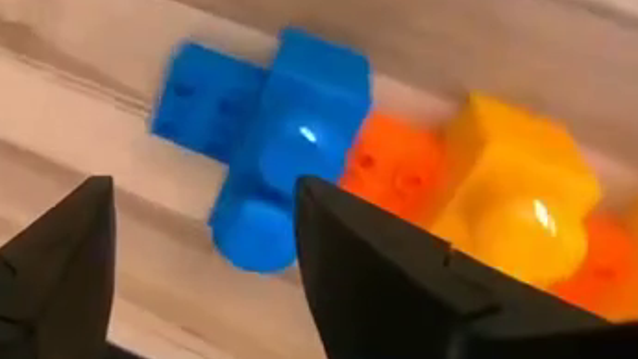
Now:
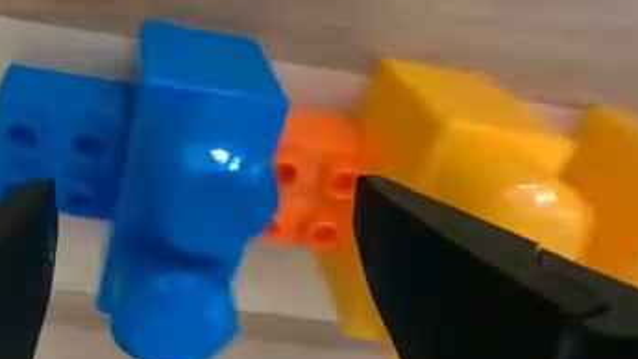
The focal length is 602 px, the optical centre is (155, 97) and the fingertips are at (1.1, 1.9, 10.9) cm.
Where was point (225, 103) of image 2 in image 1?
[323, 97]
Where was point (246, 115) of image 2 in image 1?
[335, 108]
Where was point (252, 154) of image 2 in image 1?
[332, 137]
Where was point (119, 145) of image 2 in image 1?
[248, 112]
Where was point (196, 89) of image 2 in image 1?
[308, 83]
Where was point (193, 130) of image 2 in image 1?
[296, 110]
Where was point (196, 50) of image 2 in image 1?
[317, 56]
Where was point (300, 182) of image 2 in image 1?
[378, 172]
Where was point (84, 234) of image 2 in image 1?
[211, 169]
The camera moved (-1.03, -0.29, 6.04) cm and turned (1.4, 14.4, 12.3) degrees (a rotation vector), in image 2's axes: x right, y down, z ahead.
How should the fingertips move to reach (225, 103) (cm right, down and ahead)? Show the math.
Same point in image 1: (323, 97)
Lens distortion: small
Without the rotation = (323, 97) rotated by (-1.4, -14.4, -12.3) degrees = (166, 93)
Disparity in x = 166 - 225 = -59 px
Pixels from centre = 166 - 155 = 11 px
Depth = (focal length * move right - pixels from centre * move ahead) / disparity = (602 * (-1.03) - 11 * 6.04) / (-59) = (-620.06 - 66.44) / (-59) = -686.5 / (-59) = 11.6 cm
Right of the camera = (x - centre x) * depth / focal length = (225 - 155) * 11.6 / 602 = 1.3 cm
Down from the camera = (y - centre y) * depth / focal length = (103 - 97) * 11.6 / 602 = 0.1 cm
From the fingertips = (right, down, depth) - fingertips = (1.3, 0.1, 11.6) - (1.1, 1.9, 10.9) = (0.2, -1.8, 0.7) cm
If I closed now, would that point be between the fingertips? maybe
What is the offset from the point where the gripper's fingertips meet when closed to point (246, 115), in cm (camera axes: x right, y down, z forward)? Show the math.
Same point in image 1: (335, 108)
Lens distortion: small
Without the rotation = (335, 108) rotated by (-1.4, -14.4, -12.3) degrees = (180, 101)
Disparity in x = 180 - 246 = -66 px
Pixels from centre = 180 - 155 = 25 px
Depth = (focal length * move right - pixels from centre * move ahead) / disparity = (602 * (-1.03) - 25 * 6.04) / (-66) = (-620.06 - 151) / (-66) = -771.06 / (-66) = 11.7 cm
Right of the camera = (x - centre x) * depth / focal length = (246 - 155) * 11.7 / 602 = 1.8 cm
Down from the camera = (y - centre y) * depth / focal length = (115 - 97) * 11.7 / 602 = 0.3 cm
From the fingertips = (right, down, depth) - fingertips = (1.8, 0.3, 11.7) - (1.1, 1.9, 10.9) = (0.7, -1.6, 0.8) cm
If I closed now, would that point be between the fingertips? maybe
